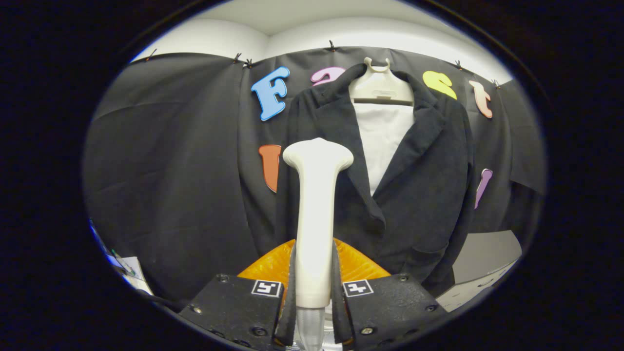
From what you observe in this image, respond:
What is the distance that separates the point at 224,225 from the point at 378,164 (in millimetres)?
878

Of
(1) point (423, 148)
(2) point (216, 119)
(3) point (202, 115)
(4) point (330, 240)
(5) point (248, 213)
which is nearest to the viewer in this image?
(4) point (330, 240)

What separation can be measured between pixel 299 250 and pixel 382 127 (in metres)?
0.261

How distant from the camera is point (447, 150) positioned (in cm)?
20.9

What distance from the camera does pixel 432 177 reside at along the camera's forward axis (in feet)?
0.731

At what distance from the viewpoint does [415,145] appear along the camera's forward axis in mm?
217

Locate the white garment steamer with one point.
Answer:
[316,214]

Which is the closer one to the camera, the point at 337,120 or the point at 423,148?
the point at 423,148

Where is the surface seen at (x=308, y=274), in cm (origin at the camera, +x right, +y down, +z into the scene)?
(-0.6, 7.7, 8.9)

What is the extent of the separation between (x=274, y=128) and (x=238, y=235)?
0.766m

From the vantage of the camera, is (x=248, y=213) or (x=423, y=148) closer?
(x=423, y=148)

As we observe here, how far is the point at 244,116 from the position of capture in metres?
0.767

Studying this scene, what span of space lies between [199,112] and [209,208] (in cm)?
57.8

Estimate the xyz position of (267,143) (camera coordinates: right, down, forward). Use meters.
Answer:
(-0.259, -0.208, 0.786)

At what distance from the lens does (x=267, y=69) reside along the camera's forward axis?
71.4cm

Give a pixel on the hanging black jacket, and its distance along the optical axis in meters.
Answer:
(419, 195), 0.234 meters

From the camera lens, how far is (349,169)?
0.848 ft

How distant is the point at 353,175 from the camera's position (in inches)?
10.15

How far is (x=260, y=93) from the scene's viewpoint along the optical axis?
750mm
